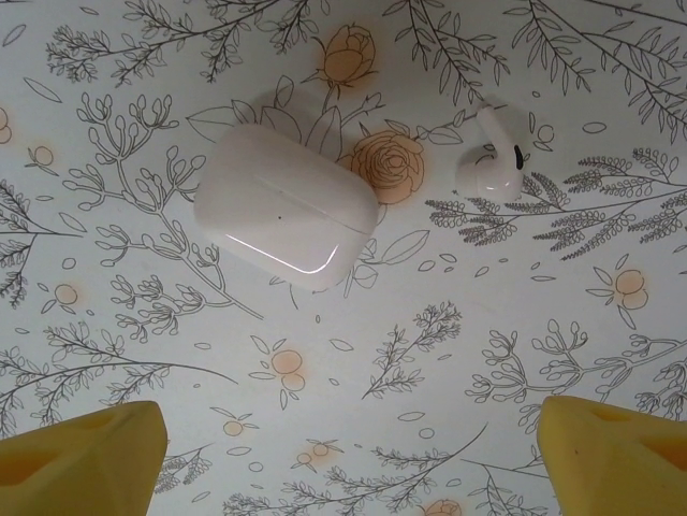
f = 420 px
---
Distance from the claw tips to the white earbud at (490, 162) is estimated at 10 cm.
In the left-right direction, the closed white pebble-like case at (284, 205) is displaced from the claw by 2 cm to the left.
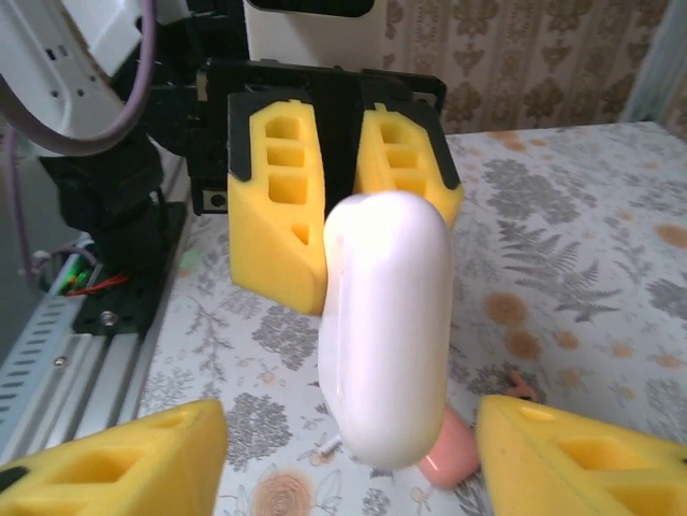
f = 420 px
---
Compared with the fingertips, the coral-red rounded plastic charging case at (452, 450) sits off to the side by 7 cm to the right.
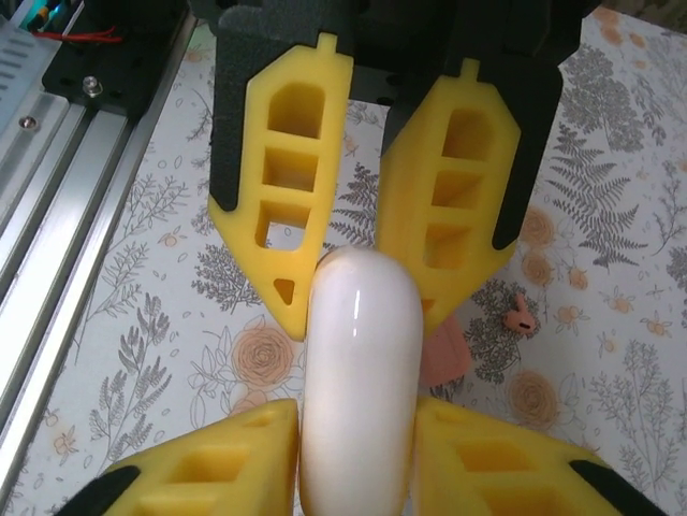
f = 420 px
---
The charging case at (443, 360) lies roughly 20 cm from the fingertips.
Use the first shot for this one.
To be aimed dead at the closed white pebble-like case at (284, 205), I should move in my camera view up.
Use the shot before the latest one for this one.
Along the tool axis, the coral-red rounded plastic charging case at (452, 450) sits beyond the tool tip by 13 cm.
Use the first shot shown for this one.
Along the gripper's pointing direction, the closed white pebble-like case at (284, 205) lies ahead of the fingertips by 6 cm.
